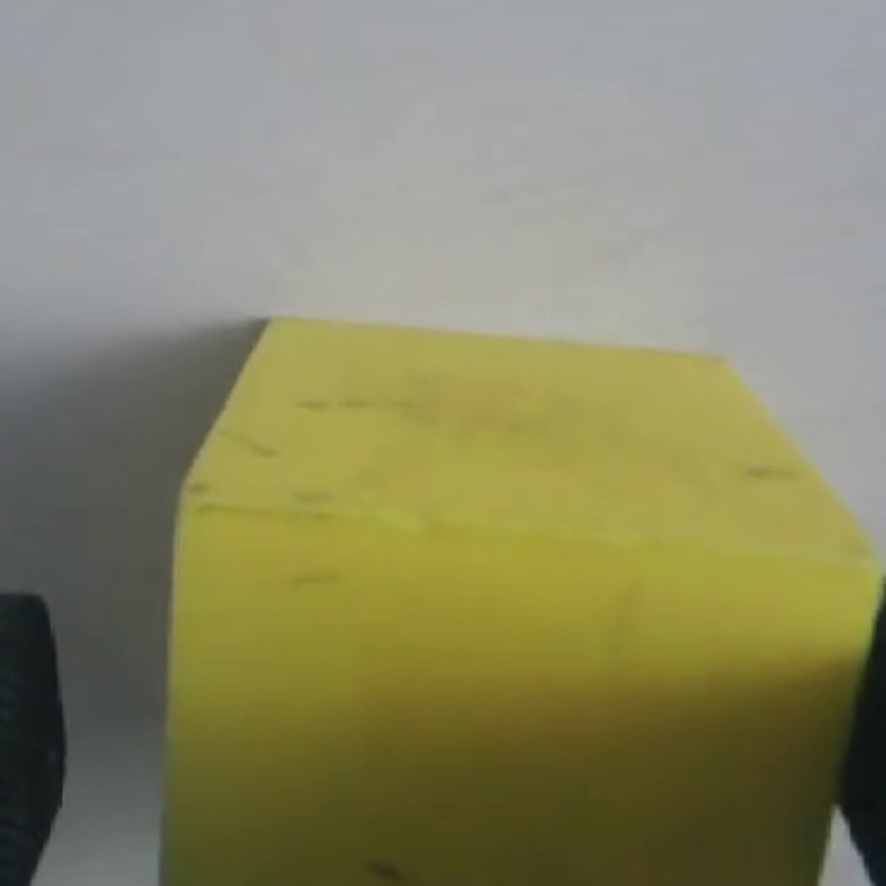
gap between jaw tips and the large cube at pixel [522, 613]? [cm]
It's 2.2 centimetres.
